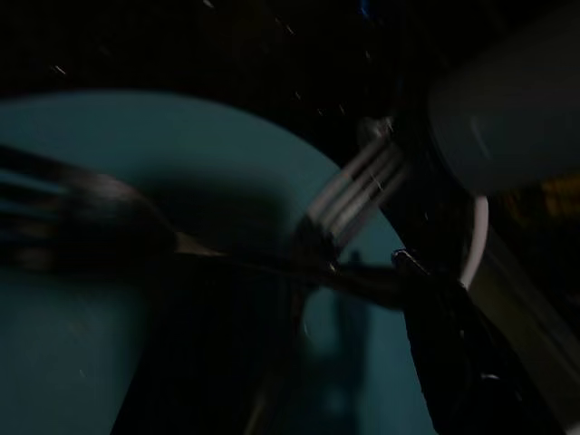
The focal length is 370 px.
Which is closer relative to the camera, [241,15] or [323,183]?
[323,183]

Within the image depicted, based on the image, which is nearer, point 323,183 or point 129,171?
point 129,171

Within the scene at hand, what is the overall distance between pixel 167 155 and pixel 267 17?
14.9 cm

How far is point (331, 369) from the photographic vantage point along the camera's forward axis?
12.7 centimetres

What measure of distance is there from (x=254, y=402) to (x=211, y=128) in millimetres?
88

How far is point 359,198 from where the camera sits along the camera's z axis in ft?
0.48

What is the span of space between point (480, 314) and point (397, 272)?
0.94 inches

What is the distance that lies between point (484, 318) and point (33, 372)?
106mm

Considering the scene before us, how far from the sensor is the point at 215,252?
11.3 cm

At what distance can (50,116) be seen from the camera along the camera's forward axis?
0.09 m

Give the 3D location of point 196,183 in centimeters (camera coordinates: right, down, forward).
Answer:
(-3.0, -1.0, 11.7)

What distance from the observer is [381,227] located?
0.15 metres

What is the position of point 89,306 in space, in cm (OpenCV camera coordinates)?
(-5.2, 2.4, 9.5)

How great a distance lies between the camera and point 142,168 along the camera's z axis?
105mm

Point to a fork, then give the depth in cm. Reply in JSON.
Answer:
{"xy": [350, 198], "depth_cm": 14.4}

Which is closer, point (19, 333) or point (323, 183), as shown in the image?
point (19, 333)

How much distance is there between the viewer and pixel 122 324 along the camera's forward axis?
9.8 cm

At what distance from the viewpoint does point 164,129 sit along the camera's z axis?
0.11 meters
